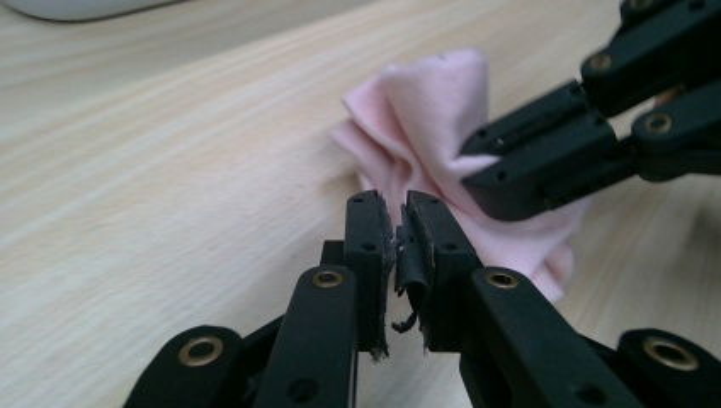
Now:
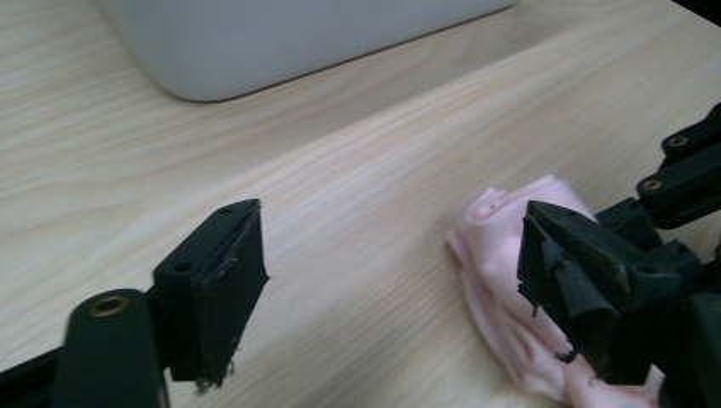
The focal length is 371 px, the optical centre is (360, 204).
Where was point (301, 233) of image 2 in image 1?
[173, 149]
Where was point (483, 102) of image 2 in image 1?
[388, 28]
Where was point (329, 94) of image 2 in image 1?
[217, 18]
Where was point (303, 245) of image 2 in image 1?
[174, 160]
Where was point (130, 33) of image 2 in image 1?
out of view
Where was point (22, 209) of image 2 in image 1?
out of view
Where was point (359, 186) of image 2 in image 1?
[245, 103]
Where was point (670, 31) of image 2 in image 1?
out of view
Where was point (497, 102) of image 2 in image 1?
[403, 28]
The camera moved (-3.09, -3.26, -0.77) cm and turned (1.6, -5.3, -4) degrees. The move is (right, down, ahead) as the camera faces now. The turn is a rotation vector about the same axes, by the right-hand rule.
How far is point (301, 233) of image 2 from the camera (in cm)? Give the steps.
Same point in image 1: (173, 149)
Lens distortion: small
Without the rotation = (173, 149) rotated by (-1.6, 5.3, 4) degrees = (219, 150)
Disparity in y = 150 − 233 = -83 px
Pixels from centre = 150 − 204 = -54 px
Depth = (focal length × move down − pixels from centre × move ahead) ÷ disparity = (371 × (-3.26) − (-54) × (-0.77)) ÷ (-83) = (-1209.46 − 41.58) ÷ (-83) = -1251.04 ÷ (-83) = 15.1 cm
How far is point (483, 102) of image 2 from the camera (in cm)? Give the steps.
Same point in image 1: (388, 28)
Lens distortion: small
Without the rotation = (388, 28) rotated by (-1.6, 5.3, 4) degrees = (434, 42)
Disparity in y = 42 − 102 = -60 px
Pixels from centre = 42 − 204 = -162 px
Depth = (focal length × move down − pixels from centre × move ahead) ÷ disparity = (371 × (-3.26) − (-162) × (-0.77)) ÷ (-60) = (-1209.46 − 124.74) ÷ (-60) = -1334.2 ÷ (-60) = 22.2 cm
